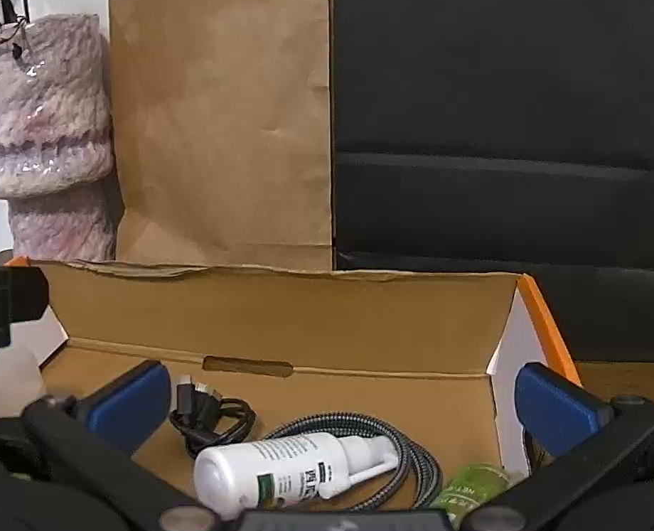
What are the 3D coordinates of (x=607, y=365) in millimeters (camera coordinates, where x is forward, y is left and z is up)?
(310, -184, -68)

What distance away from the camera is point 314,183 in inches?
14.61

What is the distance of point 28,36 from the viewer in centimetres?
34.1

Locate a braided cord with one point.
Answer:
(414, 467)

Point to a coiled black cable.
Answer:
(211, 420)

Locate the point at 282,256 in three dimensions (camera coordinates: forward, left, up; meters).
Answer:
(0.387, 0.033, 0.006)

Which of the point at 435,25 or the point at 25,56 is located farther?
the point at 25,56

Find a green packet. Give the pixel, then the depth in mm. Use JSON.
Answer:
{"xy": [471, 489], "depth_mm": 187}

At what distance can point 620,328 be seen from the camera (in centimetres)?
30.4

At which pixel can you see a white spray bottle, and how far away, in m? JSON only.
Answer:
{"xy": [272, 471], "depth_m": 0.186}

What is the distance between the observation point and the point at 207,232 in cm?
40.2

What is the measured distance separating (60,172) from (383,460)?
0.34 meters

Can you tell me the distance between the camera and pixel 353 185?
0.32 m

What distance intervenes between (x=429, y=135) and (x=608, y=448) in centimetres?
25.0

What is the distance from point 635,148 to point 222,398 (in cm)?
28.3

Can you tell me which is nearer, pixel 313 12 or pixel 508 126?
pixel 508 126

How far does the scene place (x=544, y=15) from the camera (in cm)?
25.3

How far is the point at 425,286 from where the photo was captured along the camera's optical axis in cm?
28.8

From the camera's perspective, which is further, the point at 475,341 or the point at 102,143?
the point at 102,143

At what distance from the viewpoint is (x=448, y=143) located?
0.971ft

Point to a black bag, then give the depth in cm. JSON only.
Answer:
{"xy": [536, 83], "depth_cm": 26.9}

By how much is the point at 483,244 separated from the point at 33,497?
29.1 cm
